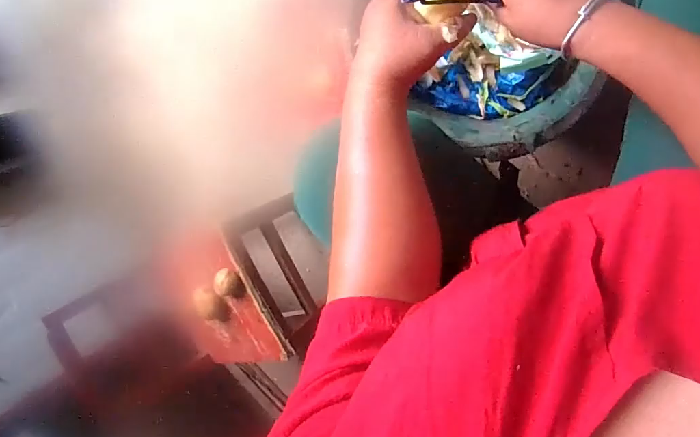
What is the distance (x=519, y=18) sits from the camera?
28.3 cm

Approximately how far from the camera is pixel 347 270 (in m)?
0.320

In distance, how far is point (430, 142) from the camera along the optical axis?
444 millimetres

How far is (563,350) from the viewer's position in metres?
0.162

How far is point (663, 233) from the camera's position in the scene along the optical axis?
16.0 centimetres

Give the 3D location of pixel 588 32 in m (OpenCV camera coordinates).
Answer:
(0.170, -0.131, 0.245)

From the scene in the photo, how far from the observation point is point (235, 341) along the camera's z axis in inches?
32.68

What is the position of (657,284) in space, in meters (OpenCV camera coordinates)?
(0.134, 0.033, 0.149)

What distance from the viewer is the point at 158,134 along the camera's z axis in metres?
0.845

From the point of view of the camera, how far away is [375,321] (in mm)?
293

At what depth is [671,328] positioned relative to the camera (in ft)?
0.443

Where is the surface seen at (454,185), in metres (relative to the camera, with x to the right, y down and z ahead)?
(0.115, -0.035, 0.453)
